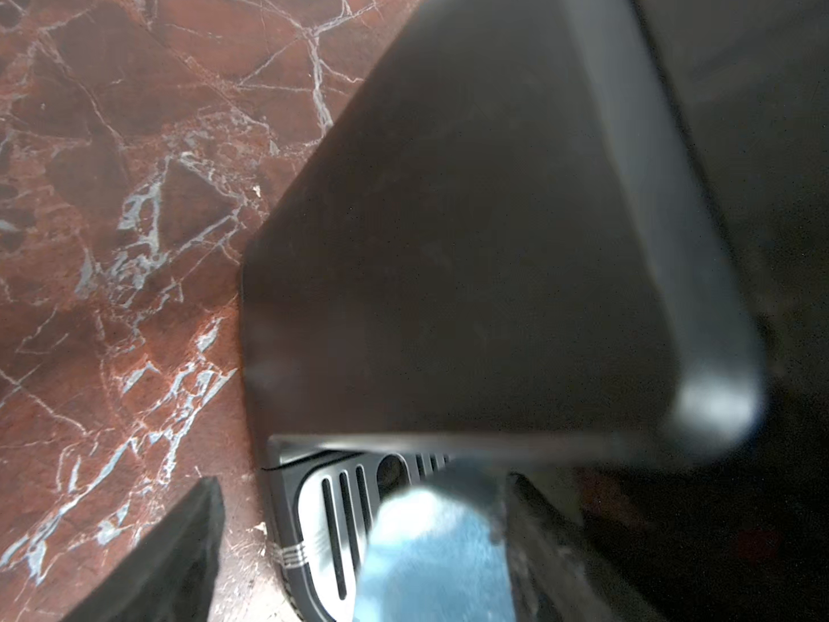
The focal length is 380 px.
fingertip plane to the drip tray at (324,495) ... 4.8 cm
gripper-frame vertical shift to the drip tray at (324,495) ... down by 6.9 cm
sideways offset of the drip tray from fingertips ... left by 1.6 cm
